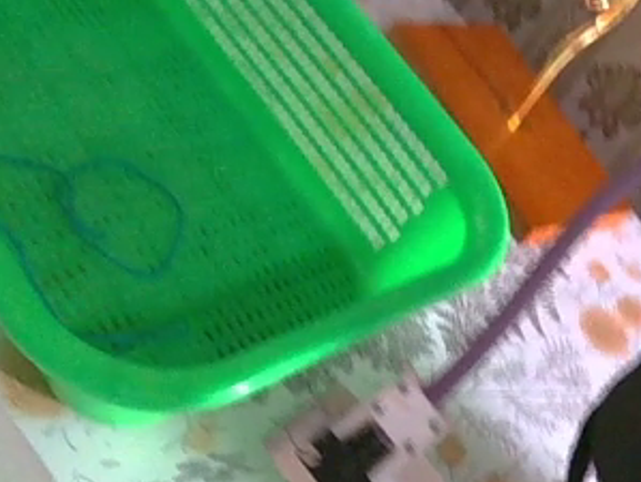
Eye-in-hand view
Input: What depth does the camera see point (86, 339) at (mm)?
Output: 411 millimetres
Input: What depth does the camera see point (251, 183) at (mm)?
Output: 515 millimetres
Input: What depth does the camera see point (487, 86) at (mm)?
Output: 666 millimetres
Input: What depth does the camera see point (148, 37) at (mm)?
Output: 562 millimetres
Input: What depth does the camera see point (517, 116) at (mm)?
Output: 647 millimetres
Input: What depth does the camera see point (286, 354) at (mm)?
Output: 331 millimetres
